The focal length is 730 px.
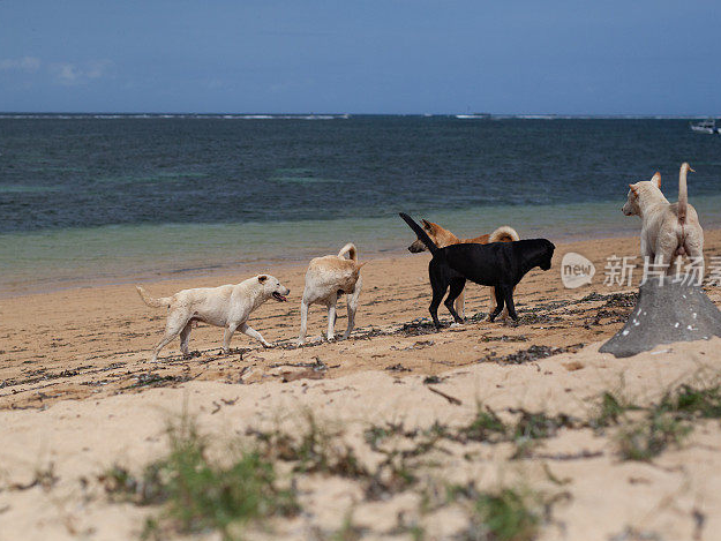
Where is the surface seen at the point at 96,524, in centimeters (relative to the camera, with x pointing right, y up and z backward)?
(-129, -124, -356)

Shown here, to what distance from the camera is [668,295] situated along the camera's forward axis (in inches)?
245

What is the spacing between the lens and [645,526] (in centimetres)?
317

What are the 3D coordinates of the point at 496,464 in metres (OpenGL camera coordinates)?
(0.73, -1.04, -3.95)

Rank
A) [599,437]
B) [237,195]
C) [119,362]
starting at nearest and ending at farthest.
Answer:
[599,437]
[119,362]
[237,195]

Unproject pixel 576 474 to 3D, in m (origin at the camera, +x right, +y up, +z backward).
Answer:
(1.10, -1.04, -3.76)

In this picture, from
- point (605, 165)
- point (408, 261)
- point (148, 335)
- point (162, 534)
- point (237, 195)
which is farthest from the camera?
point (605, 165)

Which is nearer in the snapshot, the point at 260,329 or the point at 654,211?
the point at 654,211

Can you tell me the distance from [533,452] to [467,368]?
1942mm

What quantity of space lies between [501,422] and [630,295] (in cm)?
625

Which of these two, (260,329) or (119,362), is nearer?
(119,362)

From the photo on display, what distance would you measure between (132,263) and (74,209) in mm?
11214

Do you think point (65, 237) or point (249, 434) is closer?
point (249, 434)

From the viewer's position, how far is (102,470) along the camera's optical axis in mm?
4236

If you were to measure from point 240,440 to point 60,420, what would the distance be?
180cm

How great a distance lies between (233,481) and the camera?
143 inches

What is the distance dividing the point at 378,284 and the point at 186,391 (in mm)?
9305

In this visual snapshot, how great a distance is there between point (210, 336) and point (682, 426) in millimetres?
8443

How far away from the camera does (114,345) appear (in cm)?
1078

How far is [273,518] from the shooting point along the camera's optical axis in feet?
11.3

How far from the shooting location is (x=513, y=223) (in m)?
24.9

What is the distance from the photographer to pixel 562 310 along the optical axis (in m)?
9.51

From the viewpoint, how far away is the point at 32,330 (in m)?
12.1
